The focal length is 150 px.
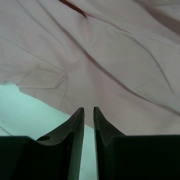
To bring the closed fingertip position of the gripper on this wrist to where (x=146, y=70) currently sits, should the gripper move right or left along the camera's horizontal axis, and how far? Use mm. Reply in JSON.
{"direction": "right", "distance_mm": 78}

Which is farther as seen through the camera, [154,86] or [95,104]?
[95,104]

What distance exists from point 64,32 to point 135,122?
0.191 meters

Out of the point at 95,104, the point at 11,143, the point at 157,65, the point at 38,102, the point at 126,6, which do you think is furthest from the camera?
the point at 38,102

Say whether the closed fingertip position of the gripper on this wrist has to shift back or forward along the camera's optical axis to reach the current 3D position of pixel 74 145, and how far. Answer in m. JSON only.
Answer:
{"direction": "back", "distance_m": 0.064}

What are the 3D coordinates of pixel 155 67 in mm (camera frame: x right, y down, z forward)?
(89, -30, 197)

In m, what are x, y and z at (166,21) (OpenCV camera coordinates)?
(0.115, -0.102, 0.218)

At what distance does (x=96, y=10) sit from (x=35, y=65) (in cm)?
14.8

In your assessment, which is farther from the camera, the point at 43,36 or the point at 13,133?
the point at 13,133

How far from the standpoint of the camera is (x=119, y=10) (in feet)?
0.768

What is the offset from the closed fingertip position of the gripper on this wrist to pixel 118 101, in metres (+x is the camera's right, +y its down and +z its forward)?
(0.051, 0.000, 0.109)

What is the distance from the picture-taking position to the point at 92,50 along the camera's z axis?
0.706ft

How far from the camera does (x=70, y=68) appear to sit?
0.261 metres

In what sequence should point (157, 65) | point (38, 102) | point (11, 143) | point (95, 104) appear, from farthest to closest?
point (38, 102) > point (95, 104) > point (157, 65) > point (11, 143)

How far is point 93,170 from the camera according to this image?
0.968 ft

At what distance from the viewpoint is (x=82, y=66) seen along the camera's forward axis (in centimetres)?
26.3

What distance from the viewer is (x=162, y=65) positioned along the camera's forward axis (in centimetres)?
19.5

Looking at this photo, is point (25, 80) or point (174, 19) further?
point (25, 80)

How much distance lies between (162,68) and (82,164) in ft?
0.785

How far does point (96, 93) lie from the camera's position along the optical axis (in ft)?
0.874

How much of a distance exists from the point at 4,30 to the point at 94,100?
22.4 centimetres

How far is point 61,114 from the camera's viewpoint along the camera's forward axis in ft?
0.971

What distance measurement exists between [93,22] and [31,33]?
0.414 ft

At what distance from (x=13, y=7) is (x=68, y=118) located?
22.4 cm

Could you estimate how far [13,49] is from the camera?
0.293 metres

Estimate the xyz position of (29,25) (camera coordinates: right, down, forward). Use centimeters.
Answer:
(-10.6, -11.2, 26.2)

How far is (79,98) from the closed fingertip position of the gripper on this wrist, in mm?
128
